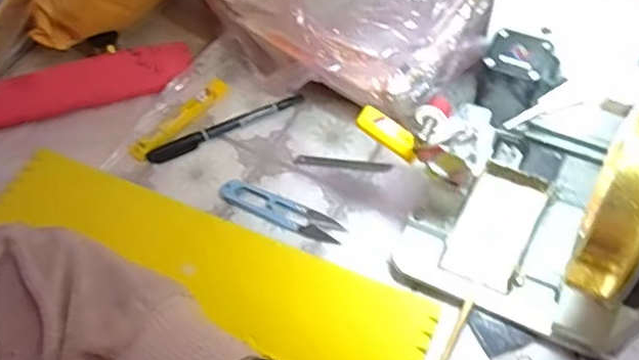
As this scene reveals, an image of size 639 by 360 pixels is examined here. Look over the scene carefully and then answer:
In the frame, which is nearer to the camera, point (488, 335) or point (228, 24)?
point (488, 335)

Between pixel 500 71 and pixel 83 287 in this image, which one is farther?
pixel 500 71

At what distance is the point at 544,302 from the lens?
429mm

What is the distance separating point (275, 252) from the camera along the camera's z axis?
0.465m

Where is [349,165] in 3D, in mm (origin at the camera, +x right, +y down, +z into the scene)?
(25, -12, 528)

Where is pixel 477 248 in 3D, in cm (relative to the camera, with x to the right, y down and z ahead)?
(12.1, 5.2, 49.3)

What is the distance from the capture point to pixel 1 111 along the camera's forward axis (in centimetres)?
57.2

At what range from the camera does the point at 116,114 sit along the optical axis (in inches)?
22.56

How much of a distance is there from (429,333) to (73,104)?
36.7 cm

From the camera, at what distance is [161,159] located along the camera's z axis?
0.544 m

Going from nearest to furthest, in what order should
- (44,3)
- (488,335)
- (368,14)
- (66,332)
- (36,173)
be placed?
(66,332)
(488,335)
(368,14)
(36,173)
(44,3)

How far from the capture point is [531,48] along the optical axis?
1.454 feet

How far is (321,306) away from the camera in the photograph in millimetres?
448

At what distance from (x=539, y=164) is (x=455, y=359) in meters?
0.159

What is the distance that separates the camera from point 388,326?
1.404 ft

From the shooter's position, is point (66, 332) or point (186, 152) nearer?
point (66, 332)

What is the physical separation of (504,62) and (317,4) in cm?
20.3

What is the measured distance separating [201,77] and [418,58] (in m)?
0.214

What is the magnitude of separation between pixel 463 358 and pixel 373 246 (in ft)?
0.341

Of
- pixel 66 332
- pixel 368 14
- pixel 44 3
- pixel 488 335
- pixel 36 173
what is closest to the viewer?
pixel 66 332

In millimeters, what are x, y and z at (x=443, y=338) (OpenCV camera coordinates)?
(84, 106, 431)

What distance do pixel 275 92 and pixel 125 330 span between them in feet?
1.025

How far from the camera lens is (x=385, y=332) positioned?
42.7cm
